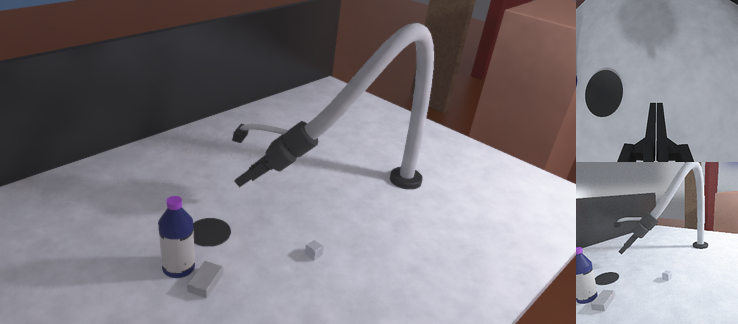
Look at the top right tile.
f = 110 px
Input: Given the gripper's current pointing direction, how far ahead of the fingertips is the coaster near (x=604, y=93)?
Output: 74 mm.
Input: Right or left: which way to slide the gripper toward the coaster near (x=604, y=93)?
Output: The coaster near (x=604, y=93)? left.
